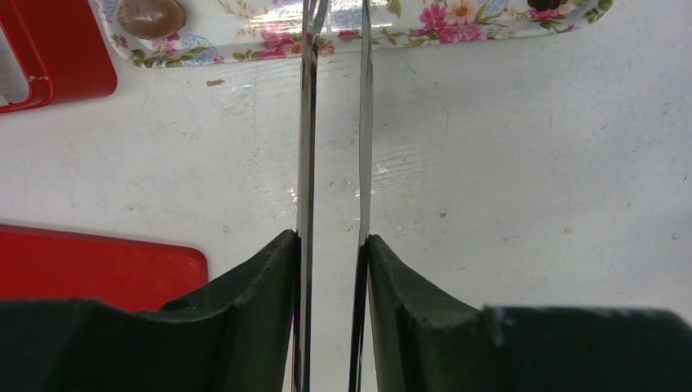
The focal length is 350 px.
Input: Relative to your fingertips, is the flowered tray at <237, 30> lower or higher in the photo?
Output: In the photo, the flowered tray at <237, 30> appears higher than the fingertips.
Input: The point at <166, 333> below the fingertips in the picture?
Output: Yes.
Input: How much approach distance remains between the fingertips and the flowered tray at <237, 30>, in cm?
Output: Around 14.0 centimetres to go.
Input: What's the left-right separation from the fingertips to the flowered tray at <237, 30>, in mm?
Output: Looks like 64 millimetres left.
